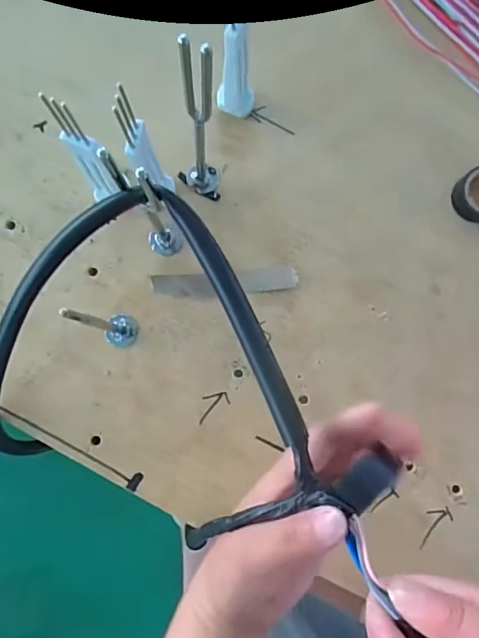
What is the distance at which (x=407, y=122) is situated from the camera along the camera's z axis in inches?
15.47

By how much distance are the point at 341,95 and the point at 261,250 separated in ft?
0.459

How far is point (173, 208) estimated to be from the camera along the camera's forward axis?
0.267m

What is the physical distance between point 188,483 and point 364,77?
1.135ft

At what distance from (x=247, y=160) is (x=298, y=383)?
18.3cm

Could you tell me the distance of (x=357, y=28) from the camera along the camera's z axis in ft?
1.248

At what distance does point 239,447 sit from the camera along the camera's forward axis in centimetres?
37.5

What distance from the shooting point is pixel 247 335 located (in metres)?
0.255

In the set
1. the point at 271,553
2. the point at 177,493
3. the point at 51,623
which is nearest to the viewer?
the point at 271,553

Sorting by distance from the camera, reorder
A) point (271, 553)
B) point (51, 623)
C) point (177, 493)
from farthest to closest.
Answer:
point (51, 623) > point (177, 493) > point (271, 553)

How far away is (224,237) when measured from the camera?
38.9 centimetres

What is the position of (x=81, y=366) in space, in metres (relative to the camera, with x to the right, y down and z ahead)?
(-0.123, 0.037, 0.378)

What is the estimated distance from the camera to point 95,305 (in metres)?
0.385

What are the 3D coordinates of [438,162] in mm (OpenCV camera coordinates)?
(160, -127, 395)

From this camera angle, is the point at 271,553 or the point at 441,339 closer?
the point at 271,553

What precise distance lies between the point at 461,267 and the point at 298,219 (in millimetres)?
135

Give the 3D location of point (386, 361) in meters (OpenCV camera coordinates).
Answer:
(0.115, 0.034, 0.382)

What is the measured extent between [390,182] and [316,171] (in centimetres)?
6.0

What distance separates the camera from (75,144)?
0.293 meters

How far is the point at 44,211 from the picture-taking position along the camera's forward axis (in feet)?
1.268

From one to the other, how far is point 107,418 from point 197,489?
88 mm

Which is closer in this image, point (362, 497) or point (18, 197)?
point (362, 497)
